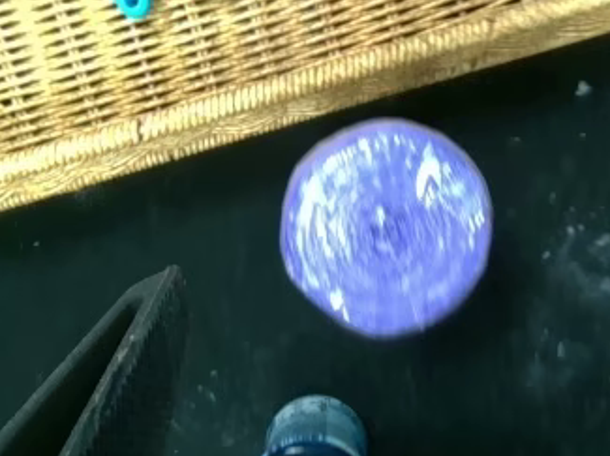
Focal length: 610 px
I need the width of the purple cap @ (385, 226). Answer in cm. roughly 6.1 centimetres
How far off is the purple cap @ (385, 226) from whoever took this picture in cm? Roughly 17.8 centimetres.
